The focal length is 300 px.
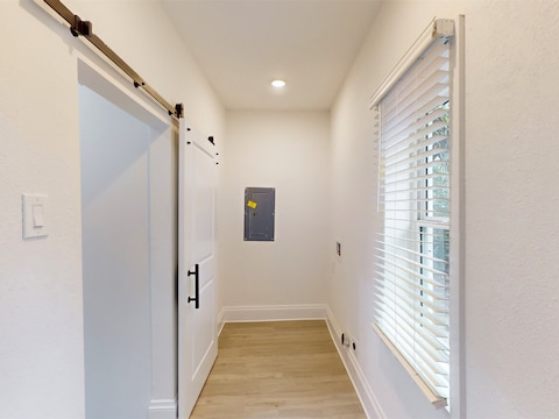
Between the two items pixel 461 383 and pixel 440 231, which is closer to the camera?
pixel 461 383

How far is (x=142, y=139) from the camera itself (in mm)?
1966

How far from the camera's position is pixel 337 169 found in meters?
3.16

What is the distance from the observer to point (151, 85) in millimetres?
1695

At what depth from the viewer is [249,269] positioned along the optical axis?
3.78 m

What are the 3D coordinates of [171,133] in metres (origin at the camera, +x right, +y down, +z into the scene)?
(-0.68, -0.48, 1.98)

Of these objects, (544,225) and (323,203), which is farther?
(323,203)

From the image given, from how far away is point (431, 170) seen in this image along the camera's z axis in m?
1.23

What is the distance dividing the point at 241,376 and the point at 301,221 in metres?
1.82

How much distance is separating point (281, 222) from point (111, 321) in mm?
2143

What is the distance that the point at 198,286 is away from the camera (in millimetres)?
2127

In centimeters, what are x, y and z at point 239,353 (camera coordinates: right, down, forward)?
(-37, 139, 295)

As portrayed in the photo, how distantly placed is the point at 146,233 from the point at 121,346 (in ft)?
2.41

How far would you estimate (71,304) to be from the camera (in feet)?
3.52

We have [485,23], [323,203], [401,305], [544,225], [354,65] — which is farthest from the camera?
[323,203]

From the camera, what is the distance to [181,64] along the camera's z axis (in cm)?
215

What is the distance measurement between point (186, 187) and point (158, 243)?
391 mm

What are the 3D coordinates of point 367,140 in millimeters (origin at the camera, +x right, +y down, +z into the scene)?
(610, -475, 2037)

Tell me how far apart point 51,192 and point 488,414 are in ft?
4.70

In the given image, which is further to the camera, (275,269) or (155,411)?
(275,269)

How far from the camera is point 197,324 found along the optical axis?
7.35 ft

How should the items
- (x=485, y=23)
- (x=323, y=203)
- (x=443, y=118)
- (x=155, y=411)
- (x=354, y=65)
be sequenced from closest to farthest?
(x=485, y=23) < (x=443, y=118) < (x=155, y=411) < (x=354, y=65) < (x=323, y=203)

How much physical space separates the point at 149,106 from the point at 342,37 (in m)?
1.35
